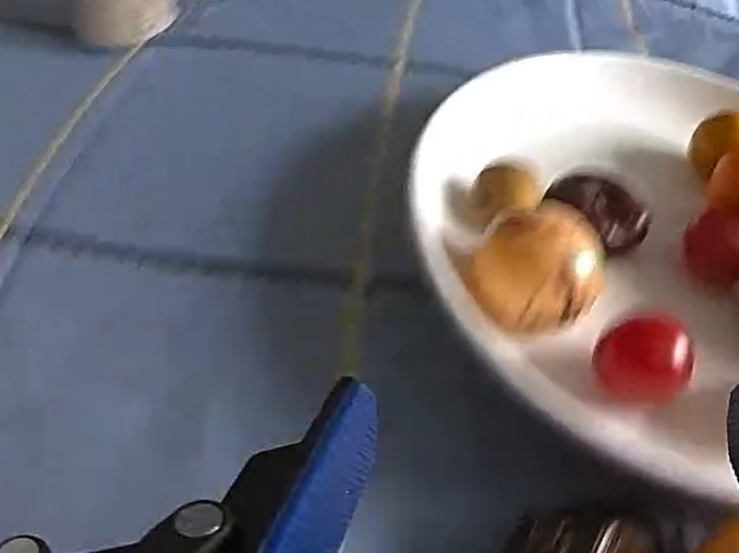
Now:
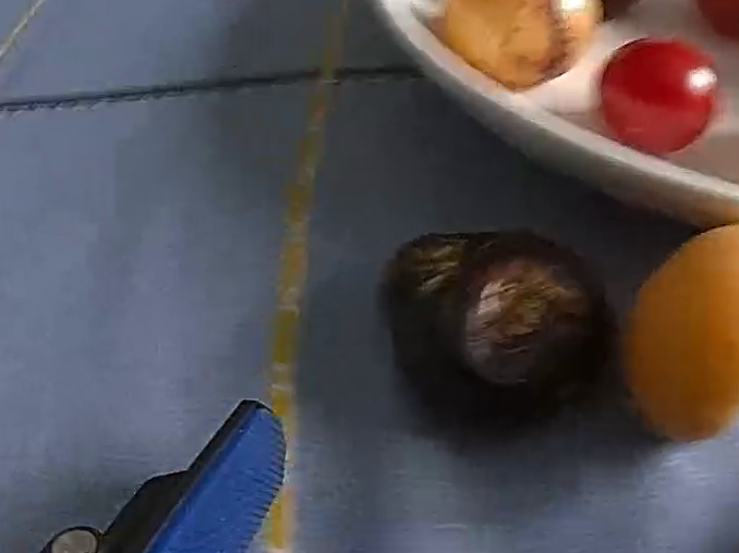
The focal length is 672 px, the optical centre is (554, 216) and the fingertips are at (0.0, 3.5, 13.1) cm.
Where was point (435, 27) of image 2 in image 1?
[460, 265]
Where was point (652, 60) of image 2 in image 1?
[642, 340]
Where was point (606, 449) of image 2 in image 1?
out of view
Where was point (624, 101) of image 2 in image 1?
[616, 372]
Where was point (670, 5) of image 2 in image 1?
[663, 248]
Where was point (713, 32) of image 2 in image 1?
[696, 283]
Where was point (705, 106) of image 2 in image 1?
[681, 377]
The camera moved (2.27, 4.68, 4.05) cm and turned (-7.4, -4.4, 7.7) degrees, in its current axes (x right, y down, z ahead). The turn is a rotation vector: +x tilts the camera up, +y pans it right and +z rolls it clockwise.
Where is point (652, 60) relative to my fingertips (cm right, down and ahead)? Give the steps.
In image 1: (642, 340)
Lens distortion: small
Without the rotation = (642, 340) rotated by (7.4, 4.4, -7.7) degrees = (704, 237)
Disparity in y = 237 - 60 = 177 px
Pixels from centre = 237 - 216 = 21 px
Depth = (focal length * move down - pixels from centre * move ahead) / disparity = (672 * 4.68 - 21 * 4.05) / 177 = (3144.96 - 85.05) / 177 = 3059.91 / 177 = 17.3 cm
Right of the camera = (x - centre x) * depth / focal length = (652 - 554) * 17.3 / 672 = 2.5 cm
Down from the camera = (y - centre y) * depth / focal length = (60 - 216) * 17.3 / 672 = -4.0 cm
From the fingertips = (right, down, depth) - fingertips = (2.5, -4.0, 17.3) - (0.0, 3.5, 13.1) = (2.5, -7.5, 4.2) cm
If I closed now, would that point be between the fingertips? no
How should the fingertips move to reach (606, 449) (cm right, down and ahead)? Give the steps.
In image 1: out of view, so can't triangulate
Estimated depth ~ 13.5 cm
Right of the camera ~ 1.1 cm
Down from the camera ~ 4.9 cm
From the fingertips = (right, down, depth) - fingertips = (1.1, 4.9, 13.5) - (0.0, 3.5, 13.1) = (1.1, 1.4, 0.4) cm
If I closed now, would that point be between the fingertips? maybe
